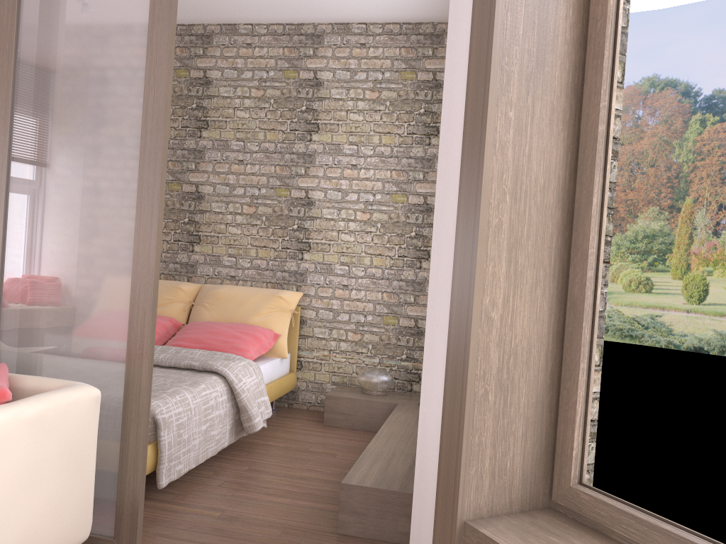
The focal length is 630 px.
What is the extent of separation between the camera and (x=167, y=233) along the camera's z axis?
218 inches

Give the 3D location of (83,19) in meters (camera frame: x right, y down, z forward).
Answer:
(-1.13, -1.02, 2.53)

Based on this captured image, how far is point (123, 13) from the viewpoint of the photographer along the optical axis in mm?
2492

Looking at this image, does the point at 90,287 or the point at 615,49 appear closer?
the point at 615,49

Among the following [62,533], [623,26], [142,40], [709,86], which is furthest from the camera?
[142,40]

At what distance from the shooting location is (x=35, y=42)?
8.45 ft

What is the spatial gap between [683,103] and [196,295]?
4313 millimetres

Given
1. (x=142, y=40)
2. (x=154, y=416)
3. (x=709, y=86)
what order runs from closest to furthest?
(x=709, y=86)
(x=142, y=40)
(x=154, y=416)

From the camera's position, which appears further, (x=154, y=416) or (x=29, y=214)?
(x=154, y=416)

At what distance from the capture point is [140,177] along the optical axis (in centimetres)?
246

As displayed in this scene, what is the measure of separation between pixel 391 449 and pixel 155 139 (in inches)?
81.5

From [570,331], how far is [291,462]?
7.71 ft

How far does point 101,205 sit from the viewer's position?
2513 mm

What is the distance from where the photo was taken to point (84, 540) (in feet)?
7.52

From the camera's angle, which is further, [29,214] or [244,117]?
[244,117]

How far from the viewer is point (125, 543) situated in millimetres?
2477

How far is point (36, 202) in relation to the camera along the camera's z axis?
8.44ft

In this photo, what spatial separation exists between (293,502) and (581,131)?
2303 millimetres

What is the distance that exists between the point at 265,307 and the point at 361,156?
1465mm

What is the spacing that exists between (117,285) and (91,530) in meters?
0.99

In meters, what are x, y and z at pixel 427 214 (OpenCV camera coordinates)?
(0.52, -0.46, 5.07)

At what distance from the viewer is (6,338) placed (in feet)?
8.54

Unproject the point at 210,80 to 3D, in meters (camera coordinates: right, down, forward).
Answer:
(-1.33, -1.67, 5.46)
